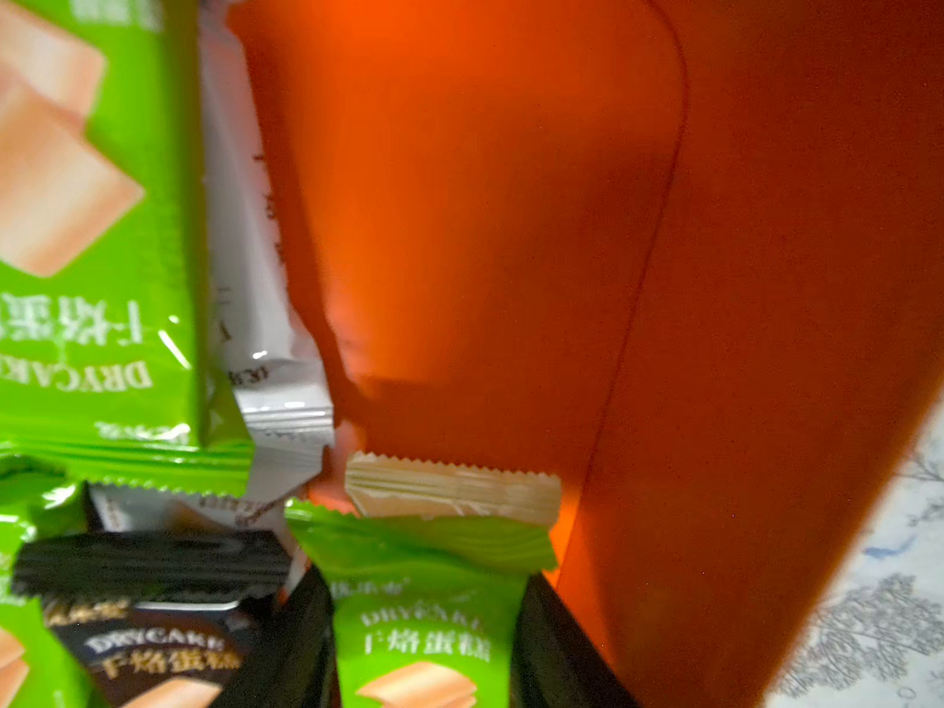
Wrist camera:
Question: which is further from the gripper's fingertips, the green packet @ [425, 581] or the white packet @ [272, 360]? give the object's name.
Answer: The white packet.

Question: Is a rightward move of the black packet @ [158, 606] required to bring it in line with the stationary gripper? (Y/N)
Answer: Y.

